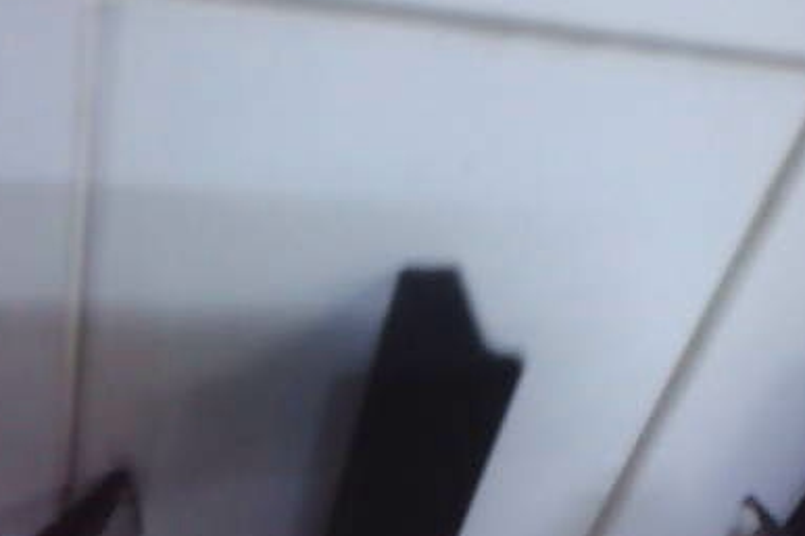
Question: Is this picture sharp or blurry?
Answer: It is blurry, with soft edges throughout.

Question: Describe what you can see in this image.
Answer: A dark, flat object with a notched top sticks up from the bottom edge in front of a pale surface crossed by thin lines. Soft grey shadows fall on the left side, and small dark shapes show in the two lower corners.

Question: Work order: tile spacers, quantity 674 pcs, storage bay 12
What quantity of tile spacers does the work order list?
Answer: 674 pcs

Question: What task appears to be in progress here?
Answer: It isn't clear from this photo.

